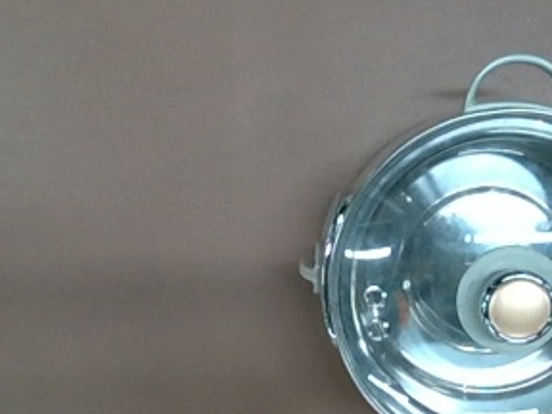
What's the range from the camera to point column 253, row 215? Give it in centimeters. 62.9 cm
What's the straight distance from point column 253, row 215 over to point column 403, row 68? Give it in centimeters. 17.1 cm
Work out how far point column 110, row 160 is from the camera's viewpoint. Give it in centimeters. 64.4 cm
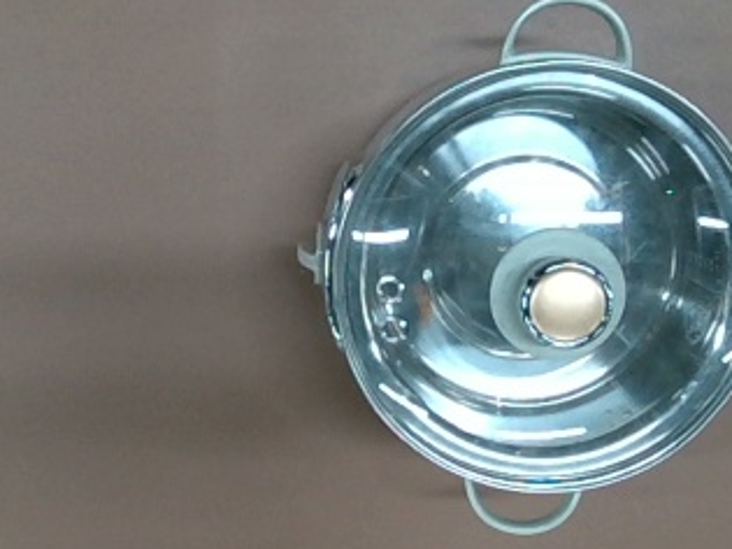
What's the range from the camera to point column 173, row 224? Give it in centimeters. 62.3 cm
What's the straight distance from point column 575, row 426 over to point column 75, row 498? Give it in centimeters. 36.5 cm
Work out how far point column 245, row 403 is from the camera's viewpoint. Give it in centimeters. 64.1 cm
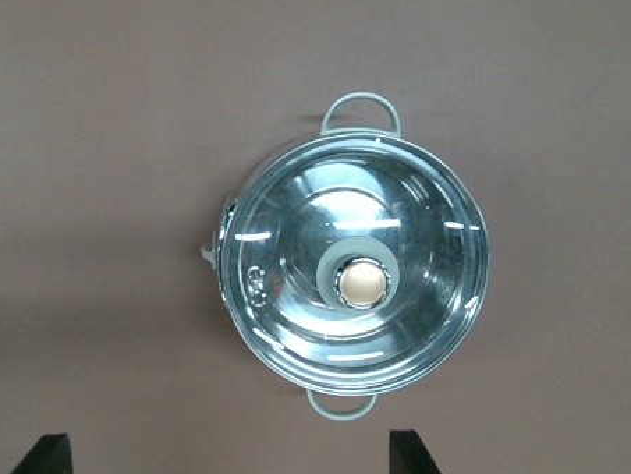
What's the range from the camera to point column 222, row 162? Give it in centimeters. 59.1 cm
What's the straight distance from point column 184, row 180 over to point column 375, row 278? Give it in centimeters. 26.3 cm
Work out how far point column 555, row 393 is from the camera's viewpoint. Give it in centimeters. 65.6 cm
